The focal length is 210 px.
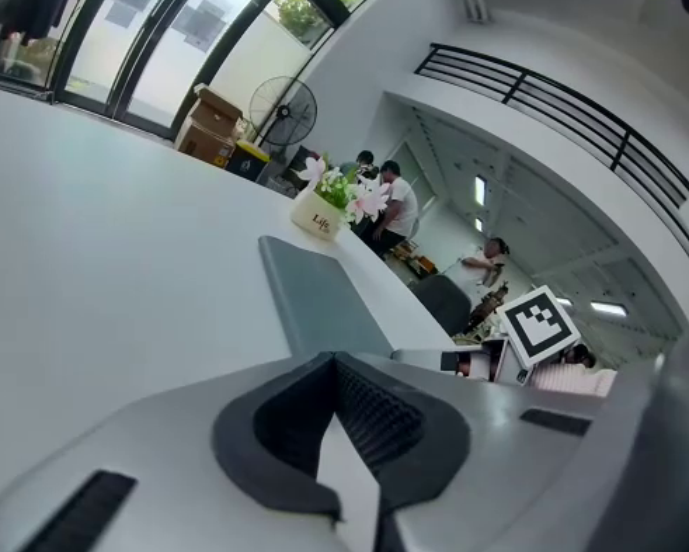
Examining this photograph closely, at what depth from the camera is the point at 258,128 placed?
225.9 cm

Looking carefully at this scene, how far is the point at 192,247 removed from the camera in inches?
7.43

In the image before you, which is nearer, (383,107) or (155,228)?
(155,228)

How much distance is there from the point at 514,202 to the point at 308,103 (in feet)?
12.430

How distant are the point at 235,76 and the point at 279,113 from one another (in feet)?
2.546

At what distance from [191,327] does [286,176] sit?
107.62 inches

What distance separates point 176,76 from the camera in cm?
126.5

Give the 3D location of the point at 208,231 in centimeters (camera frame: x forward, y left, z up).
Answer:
(22.5, 16.5, 5.2)

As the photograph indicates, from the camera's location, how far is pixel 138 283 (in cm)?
12.2

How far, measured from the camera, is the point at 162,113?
1466 mm

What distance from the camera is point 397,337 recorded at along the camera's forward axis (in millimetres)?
346

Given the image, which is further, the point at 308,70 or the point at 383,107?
the point at 383,107

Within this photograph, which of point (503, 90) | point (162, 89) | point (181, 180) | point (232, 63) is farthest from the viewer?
point (503, 90)

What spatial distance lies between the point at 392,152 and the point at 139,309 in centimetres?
428.8

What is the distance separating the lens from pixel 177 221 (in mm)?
195

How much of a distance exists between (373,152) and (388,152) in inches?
14.20

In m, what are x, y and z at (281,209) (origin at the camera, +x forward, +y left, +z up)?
(0.443, 0.140, 0.146)

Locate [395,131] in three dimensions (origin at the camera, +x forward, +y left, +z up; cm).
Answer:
(320.2, -93.3, 253.0)

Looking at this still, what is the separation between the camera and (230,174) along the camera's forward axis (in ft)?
1.319

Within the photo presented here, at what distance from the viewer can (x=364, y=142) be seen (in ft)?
10.039

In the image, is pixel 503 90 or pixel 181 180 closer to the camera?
pixel 181 180

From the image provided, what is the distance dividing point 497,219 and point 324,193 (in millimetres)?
5559

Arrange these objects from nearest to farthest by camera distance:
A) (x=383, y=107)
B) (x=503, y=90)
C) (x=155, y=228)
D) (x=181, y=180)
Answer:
(x=155, y=228), (x=181, y=180), (x=503, y=90), (x=383, y=107)
